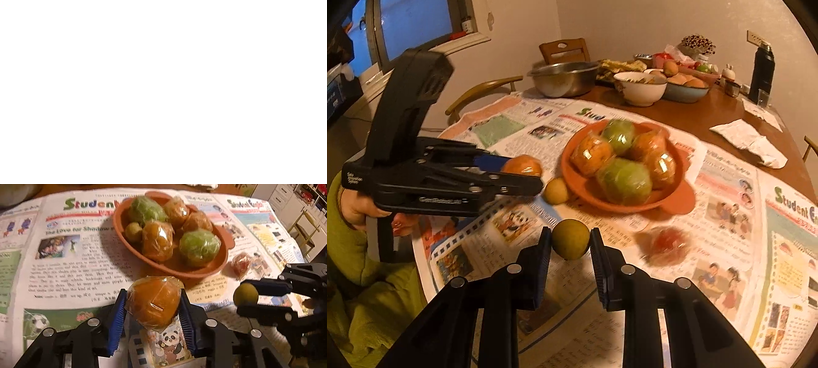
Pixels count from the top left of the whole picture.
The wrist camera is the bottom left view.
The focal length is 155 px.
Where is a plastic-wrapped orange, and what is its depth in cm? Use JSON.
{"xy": [154, 300], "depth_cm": 9.5}
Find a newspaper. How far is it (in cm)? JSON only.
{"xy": [77, 272], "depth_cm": 15.1}
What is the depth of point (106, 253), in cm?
17.4
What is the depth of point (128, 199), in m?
0.205
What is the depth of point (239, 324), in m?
0.144
